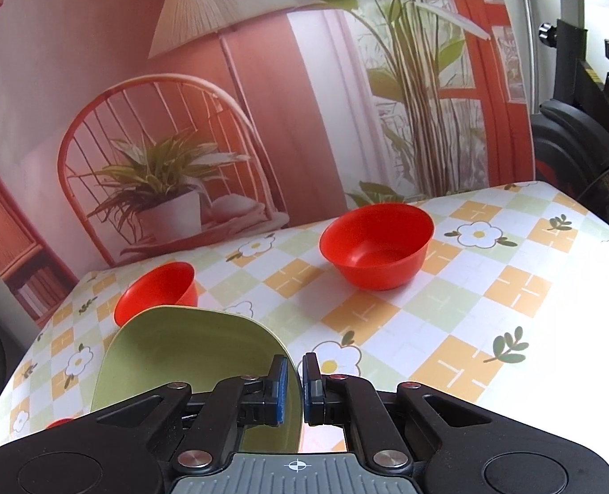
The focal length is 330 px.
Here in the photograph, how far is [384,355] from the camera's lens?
266 mm

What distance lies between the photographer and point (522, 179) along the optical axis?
21.69 inches

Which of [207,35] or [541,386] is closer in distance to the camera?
[541,386]

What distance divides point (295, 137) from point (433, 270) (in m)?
0.344

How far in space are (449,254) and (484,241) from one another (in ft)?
0.162

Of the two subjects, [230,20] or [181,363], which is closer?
[181,363]

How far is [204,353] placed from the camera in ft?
0.598

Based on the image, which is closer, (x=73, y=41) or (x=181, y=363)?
(x=181, y=363)

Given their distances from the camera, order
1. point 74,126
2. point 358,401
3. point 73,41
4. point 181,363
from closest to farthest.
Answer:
point 358,401
point 181,363
point 73,41
point 74,126

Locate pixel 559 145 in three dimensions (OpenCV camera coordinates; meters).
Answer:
(0.540, -0.233, 0.528)

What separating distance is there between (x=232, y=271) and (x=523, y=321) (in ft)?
1.195

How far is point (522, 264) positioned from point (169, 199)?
0.594 meters

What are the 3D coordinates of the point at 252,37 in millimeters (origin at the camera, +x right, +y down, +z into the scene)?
(-77, -336, 448)

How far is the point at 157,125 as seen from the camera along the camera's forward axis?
1.688ft

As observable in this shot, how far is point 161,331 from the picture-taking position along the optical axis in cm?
18.5

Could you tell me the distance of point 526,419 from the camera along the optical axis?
0.565 feet

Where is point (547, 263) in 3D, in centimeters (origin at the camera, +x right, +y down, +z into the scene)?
(25.7, 0.9, 28.3)

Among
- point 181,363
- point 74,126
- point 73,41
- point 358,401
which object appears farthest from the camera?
point 74,126

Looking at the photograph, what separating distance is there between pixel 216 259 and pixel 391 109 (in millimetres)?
385

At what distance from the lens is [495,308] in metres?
0.265

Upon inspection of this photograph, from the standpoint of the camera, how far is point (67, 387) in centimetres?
34.2

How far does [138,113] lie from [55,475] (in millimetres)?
586

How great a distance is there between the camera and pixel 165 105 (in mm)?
495
